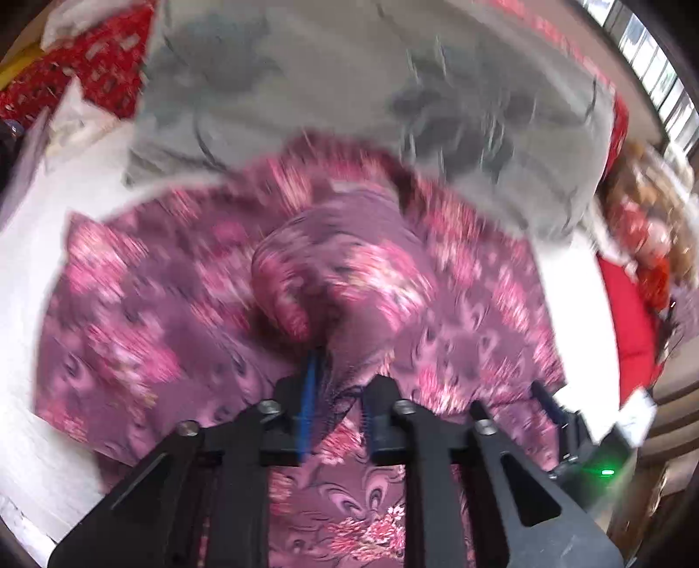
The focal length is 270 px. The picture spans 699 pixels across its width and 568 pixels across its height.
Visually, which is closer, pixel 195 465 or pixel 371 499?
pixel 195 465

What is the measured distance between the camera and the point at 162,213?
19.0cm

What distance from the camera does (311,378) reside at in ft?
0.32

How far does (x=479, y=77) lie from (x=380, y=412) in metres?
0.36

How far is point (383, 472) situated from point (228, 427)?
0.12 metres

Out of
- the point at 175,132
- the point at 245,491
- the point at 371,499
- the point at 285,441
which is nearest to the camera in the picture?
the point at 245,491

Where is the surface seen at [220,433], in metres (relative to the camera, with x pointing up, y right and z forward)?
(-0.042, -0.035, 0.064)

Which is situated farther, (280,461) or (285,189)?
(285,189)

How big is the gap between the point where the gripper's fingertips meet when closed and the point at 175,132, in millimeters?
262

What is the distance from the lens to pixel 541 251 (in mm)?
321

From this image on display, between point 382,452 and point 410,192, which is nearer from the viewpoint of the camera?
point 382,452

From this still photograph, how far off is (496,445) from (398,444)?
2.8 cm

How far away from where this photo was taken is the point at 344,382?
0.10m

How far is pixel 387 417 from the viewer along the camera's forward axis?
78 mm

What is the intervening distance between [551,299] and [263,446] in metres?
0.39

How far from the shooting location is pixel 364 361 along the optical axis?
0.10 meters

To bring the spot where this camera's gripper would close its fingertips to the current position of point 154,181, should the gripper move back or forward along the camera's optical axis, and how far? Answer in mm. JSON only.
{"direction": "forward", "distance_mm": 89}

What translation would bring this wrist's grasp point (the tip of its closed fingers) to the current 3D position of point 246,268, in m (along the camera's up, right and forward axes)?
(0.050, -0.071, 0.061)

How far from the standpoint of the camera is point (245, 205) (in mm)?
213

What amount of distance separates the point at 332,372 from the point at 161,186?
0.843 ft

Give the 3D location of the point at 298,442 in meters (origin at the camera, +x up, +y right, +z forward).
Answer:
(-0.042, -0.012, 0.065)

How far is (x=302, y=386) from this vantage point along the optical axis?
91 mm

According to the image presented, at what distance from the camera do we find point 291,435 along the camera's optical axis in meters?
0.07

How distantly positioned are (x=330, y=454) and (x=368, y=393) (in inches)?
3.36

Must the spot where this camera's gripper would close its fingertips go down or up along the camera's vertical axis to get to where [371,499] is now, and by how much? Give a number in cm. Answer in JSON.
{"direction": "down", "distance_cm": 10.0}

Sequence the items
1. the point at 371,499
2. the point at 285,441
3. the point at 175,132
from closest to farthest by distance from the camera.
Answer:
the point at 285,441 < the point at 371,499 < the point at 175,132

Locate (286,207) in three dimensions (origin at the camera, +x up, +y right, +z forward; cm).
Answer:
(6.8, -4.7, 21.6)
